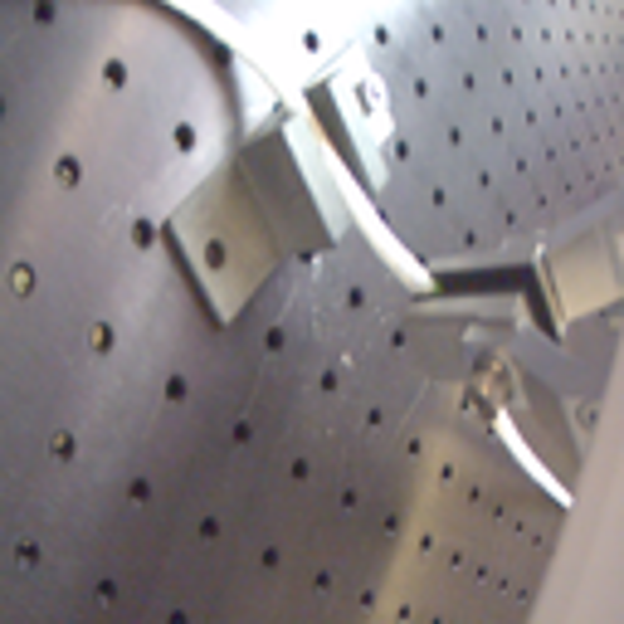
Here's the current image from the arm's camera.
distance between the fixture near 260,221 and pixel 504,60:
16.0 cm
distance from camera to the fixture near 260,221:
15.7 cm
true distance pixel 397,548 to pixel 95,348:
13.5 cm
viewer distance to pixel 241,329:
15.8 cm
further back: pixel 397,548 or pixel 95,348:
pixel 397,548
pixel 12,290 depth value:
11.7 cm
measured depth of pixel 207,31:
14.6 cm
pixel 504,60 camera range:
23.9 cm
